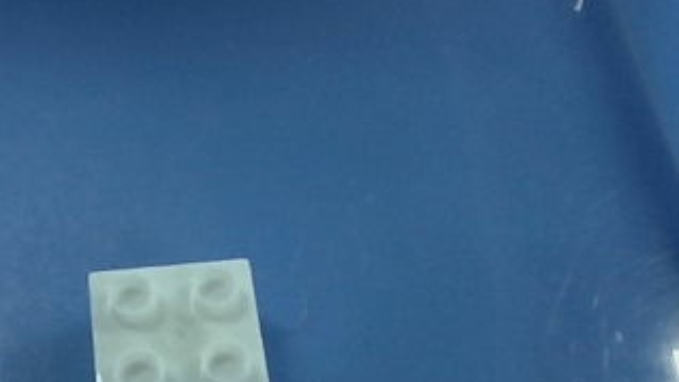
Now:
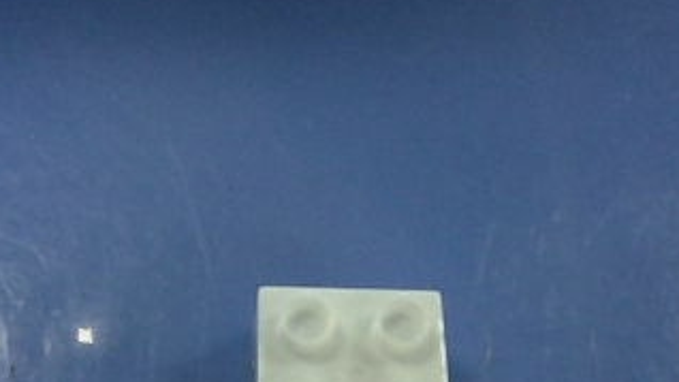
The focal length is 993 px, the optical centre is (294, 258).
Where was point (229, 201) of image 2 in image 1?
[80, 188]
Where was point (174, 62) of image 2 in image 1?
[36, 71]
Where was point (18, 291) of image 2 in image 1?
out of view
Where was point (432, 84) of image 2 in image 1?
[267, 88]
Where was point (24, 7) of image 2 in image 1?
out of view
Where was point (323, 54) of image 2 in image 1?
[171, 63]
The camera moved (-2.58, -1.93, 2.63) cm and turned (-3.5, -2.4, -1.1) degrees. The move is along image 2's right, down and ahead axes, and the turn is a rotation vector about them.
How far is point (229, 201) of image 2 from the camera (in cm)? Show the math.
Same point in image 1: (80, 188)
Lens distortion: small
Without the rotation = (80, 188) rotated by (3.5, 2.4, 1.1) degrees = (124, 124)
Parallax in x = 124 - 229 = -105 px
Pixels from centre = 124 - 294 = -170 px
Depth = (focal length * move right - pixels from centre * move ahead) / parallax = (993 * (-2.58) - (-170) * 2.63) / (-105) = (-2561.94 - (-447.1)) / (-105) = -2114.84 / (-105) = 20.1 cm
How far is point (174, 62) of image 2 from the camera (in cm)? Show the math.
Same point in image 1: (36, 71)
Lens distortion: small
Without the rotation = (36, 71) rotated by (3.5, 2.4, 1.1) degrees = (81, 5)
Parallax in x = 81 - 174 = -93 px
Pixels from centre = 81 - 294 = -213 px
Depth = (focal length * move right - pixels from centre * move ahead) / parallax = (993 * (-2.58) - (-213) * 2.63) / (-93) = (-2561.94 - (-560.19)) / (-93) = -2001.75 / (-93) = 21.5 cm
